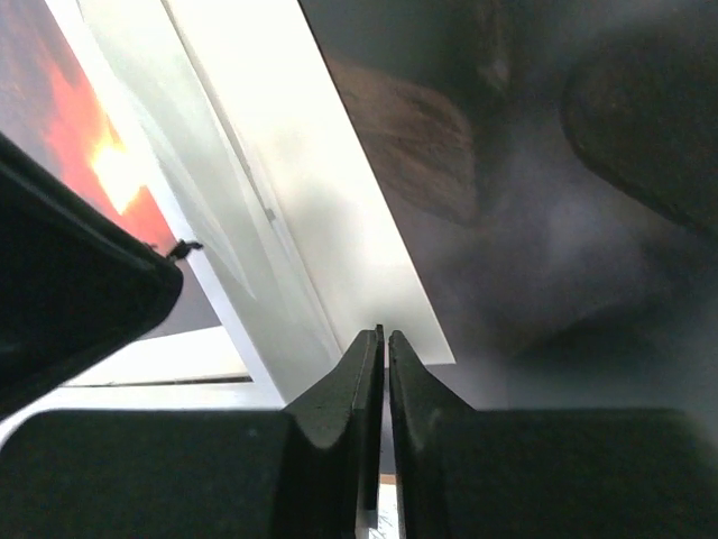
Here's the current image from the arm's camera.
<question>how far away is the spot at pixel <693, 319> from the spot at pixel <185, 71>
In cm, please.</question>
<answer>Estimated: 15.0 cm.</answer>
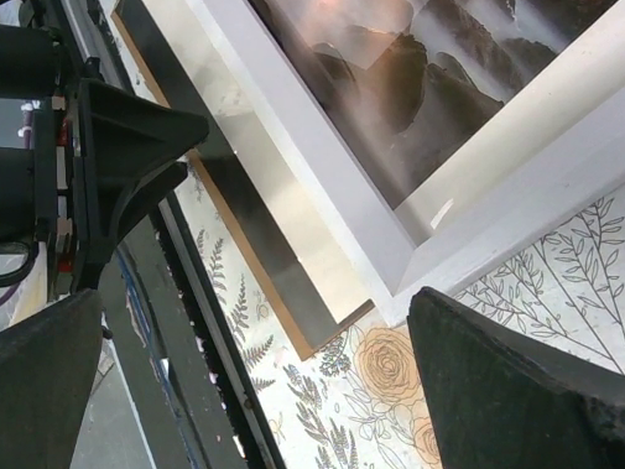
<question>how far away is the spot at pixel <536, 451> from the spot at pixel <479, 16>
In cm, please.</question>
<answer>Estimated: 18.6 cm.</answer>
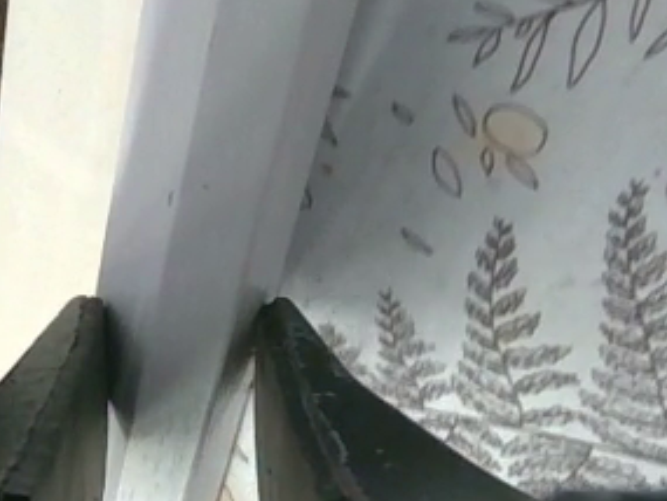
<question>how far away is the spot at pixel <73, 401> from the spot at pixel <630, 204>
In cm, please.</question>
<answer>Estimated: 7.6 cm.</answer>
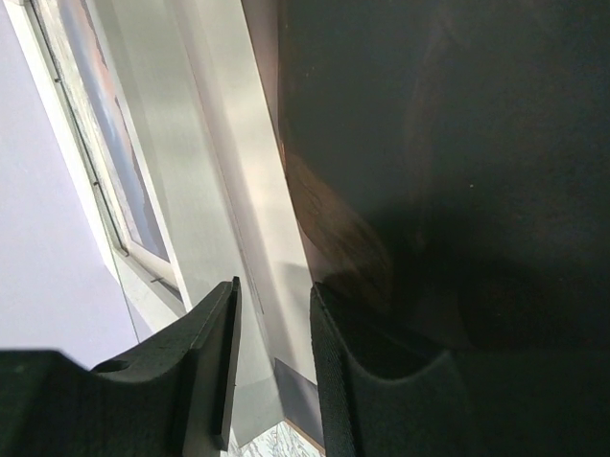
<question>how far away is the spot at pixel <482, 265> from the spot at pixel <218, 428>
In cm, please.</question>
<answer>Estimated: 7.8 cm.</answer>
